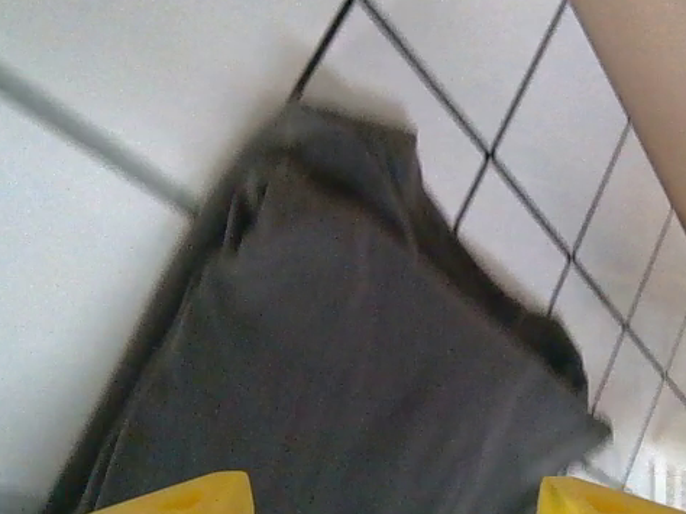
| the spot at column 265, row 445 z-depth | 19.1 centimetres. |
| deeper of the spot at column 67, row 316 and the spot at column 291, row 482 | The spot at column 291, row 482. |
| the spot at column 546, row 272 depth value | 31.6 centimetres. |
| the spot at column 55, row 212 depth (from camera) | 16.3 centimetres. |
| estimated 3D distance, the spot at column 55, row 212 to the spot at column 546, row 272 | 24.8 centimetres. |
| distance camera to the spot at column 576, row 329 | 34.6 centimetres. |
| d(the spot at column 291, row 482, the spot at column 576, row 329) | 22.3 centimetres. |
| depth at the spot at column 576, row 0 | 29.7 centimetres. |
